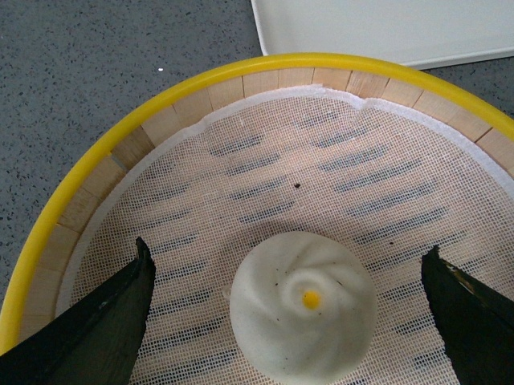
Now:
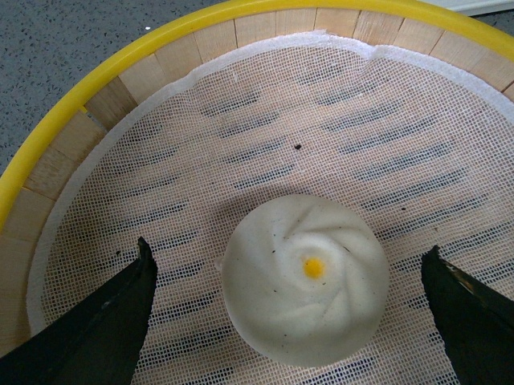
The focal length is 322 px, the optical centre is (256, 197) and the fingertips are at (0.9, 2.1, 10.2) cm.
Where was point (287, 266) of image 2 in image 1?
[288, 298]
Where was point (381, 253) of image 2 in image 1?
[370, 284]
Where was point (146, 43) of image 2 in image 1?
[166, 98]
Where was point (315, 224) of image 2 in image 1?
[312, 261]
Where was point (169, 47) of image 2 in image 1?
[185, 99]
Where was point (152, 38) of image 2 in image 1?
[172, 94]
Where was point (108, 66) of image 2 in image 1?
[133, 117]
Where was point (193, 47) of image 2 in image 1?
[205, 98]
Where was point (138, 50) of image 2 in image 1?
[159, 104]
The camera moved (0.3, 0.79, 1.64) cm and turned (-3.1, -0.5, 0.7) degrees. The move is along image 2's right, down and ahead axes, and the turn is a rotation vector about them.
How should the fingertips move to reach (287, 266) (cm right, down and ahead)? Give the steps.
Same point in image 1: (288, 298)
Lens distortion: small
Corrected for the turn = (288, 298) rotated by (3.1, 0.5, -0.7) degrees = (291, 279)
Shift in y = 279 - 266 = 13 px
Pixels from centre = 279 - 197 = 82 px
Depth = (focal length × move down - pixels from centre × move ahead) / shift = (322 × 0.79 - 82 × 1.64) / 13 = (254.38 - 134.48) / 13 = 119.9 / 13 = 9.2 cm
Right of the camera = (x - centre x) × depth / focal length = (287 - 256) × 9.2 / 322 = 0.9 cm
Down from the camera = (y - centre y) × depth / focal length = (266 - 197) × 9.2 / 322 = 2.0 cm
From the fingertips = (right, down, depth) - fingertips = (0.9, 2.0, 9.2) - (0.9, 2.1, 10.2) = (0.0, -0.1, -1.0) cm
Is that point where the fingertips would close? yes
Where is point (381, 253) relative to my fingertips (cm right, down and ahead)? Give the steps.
Same point in image 1: (370, 284)
Lens distortion: small, but the parallax is too slight for a reliable depth
Depth by eye ≈ 10.7 cm
Right of the camera = (x - centre x) × depth / focal length = (381 - 256) × 10.7 / 322 = 4.2 cm
Down from the camera = (y - centre y) × depth / focal length = (253 - 197) × 10.7 / 322 = 1.9 cm
From the fingertips = (right, down, depth) - fingertips = (4.2, 1.9, 10.7) - (0.9, 2.1, 10.2) = (3.3, -0.2, 0.5) cm
Is that point where the fingertips would close? maybe
